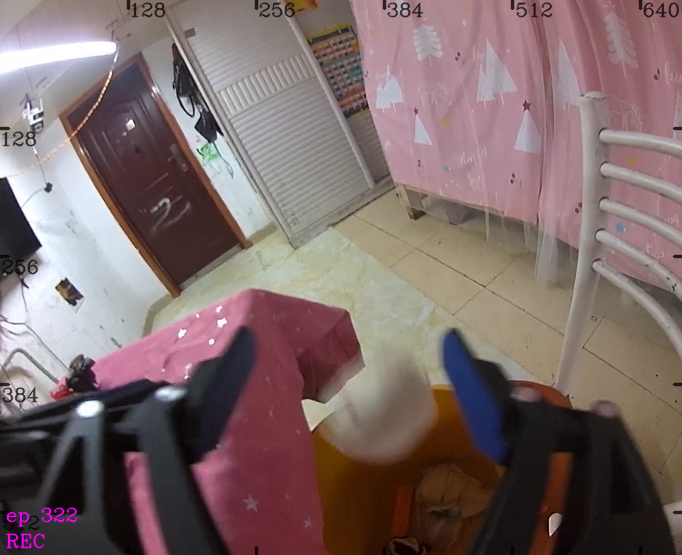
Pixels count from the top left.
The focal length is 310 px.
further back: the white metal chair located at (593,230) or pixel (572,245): Pixel (572,245).
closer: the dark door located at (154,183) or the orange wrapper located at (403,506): The orange wrapper.
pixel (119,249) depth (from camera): 2.17 m.
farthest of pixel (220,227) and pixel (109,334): Pixel (220,227).
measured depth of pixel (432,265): 1.41 m.
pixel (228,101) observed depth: 1.59 m.
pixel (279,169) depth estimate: 1.91 m.
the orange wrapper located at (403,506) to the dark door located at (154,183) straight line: 2.69 m.
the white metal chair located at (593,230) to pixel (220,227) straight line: 2.66 m.
